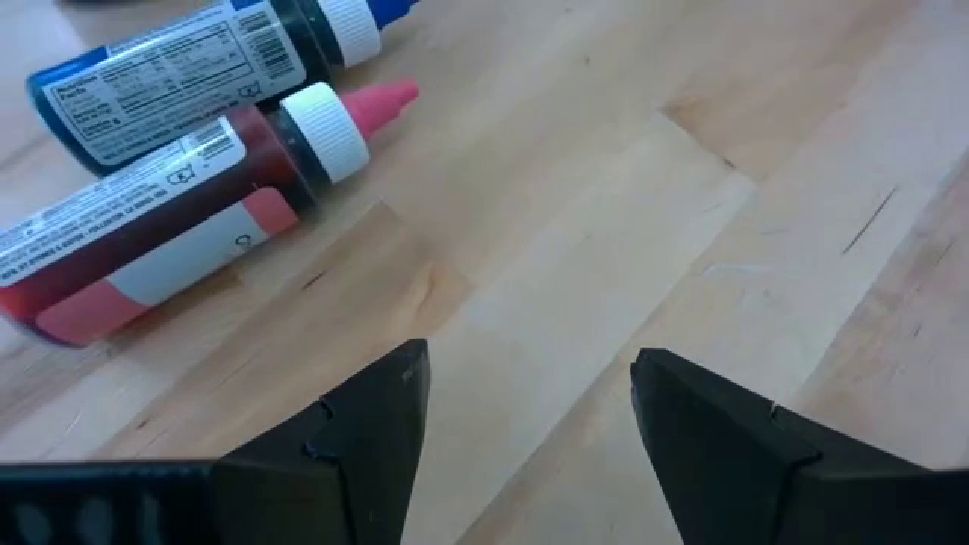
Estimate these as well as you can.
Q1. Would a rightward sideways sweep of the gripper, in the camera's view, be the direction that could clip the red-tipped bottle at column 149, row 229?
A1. no

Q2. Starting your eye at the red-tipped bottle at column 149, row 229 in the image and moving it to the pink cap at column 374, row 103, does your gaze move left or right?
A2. right

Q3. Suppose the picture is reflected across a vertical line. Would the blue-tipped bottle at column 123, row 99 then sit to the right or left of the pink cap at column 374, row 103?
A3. right

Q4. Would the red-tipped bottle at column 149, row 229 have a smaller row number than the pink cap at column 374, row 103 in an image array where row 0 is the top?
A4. no

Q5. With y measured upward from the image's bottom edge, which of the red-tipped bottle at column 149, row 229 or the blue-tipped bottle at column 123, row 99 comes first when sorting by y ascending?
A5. the red-tipped bottle

